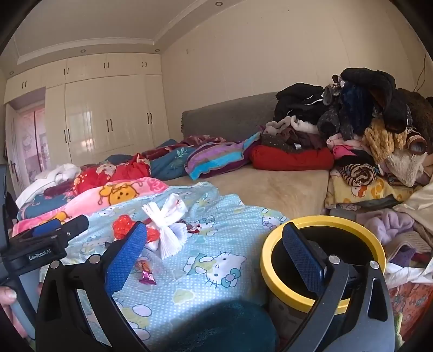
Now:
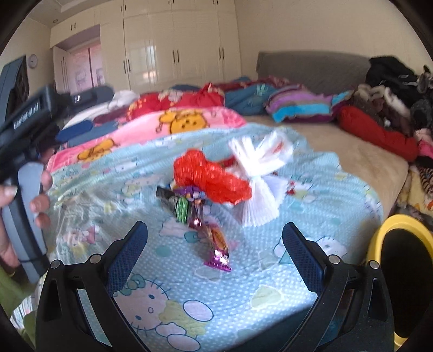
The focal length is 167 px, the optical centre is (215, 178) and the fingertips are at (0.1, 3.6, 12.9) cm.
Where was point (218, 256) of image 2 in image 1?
[146, 275]
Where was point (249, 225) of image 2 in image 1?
[165, 257]
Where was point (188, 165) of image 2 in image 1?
[120, 225]
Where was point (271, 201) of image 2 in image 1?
[174, 239]
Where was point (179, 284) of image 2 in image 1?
[128, 297]
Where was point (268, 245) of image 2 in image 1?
[179, 266]
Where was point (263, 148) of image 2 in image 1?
[166, 207]
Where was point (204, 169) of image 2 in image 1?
[130, 226]
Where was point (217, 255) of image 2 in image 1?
[146, 275]
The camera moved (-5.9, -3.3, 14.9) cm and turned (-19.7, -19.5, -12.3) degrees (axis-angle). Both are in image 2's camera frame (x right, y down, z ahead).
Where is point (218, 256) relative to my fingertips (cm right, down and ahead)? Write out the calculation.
Match in image 1: (146, 275)
Lens distortion: too large to triangulate
Estimated depth ~ 18.4 cm
Right of the camera ~ 0.4 cm
Down from the camera ~ 9.5 cm
Offset = (right, down, depth) - fingertips = (0.4, 9.5, 18.4) - (0.1, 3.6, 12.9) = (0.3, 5.9, 5.5) cm
Between the fingers? no
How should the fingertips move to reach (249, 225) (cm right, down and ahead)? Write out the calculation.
Match in image 1: (165, 257)
Lens distortion: too large to triangulate
Estimated depth ~ 23.4 cm
Right of the camera ~ 5.1 cm
Down from the camera ~ 6.9 cm
Offset = (right, down, depth) - fingertips = (5.1, 6.9, 23.4) - (0.1, 3.6, 12.9) = (5.0, 3.3, 10.5) cm
Between the fingers? no
